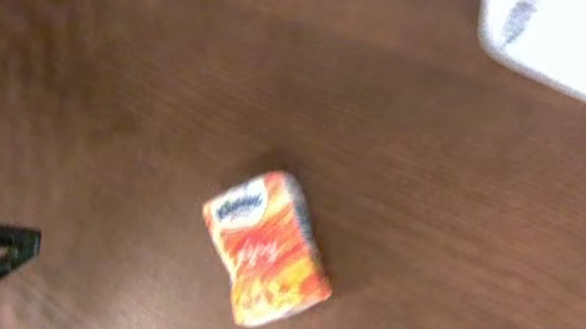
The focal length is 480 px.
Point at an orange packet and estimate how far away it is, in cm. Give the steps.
Location: (257, 216)
Opposite edges: (246, 182), (285, 315)
Apparent size = sqrt((285 - 246)^2 + (315 - 182)^2) = 139 px
Actual size: about 7.8 cm
Distance from the camera = focal length * actual size / apparent size = 480 * 7.8 / 139 = 26.9 cm
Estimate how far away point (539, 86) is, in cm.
24.6
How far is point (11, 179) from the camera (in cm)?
39.7
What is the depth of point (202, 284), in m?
0.304
